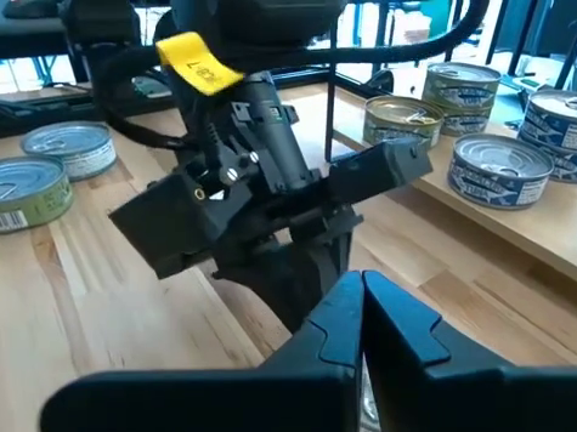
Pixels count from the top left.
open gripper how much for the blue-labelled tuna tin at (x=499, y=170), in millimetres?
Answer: approx. 77 mm
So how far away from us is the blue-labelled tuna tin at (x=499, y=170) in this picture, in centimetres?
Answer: approx. 32.9 cm
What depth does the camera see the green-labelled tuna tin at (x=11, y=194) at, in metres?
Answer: approx. 0.332 m
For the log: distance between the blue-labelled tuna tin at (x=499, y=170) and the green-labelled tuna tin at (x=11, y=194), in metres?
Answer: approx. 0.412 m
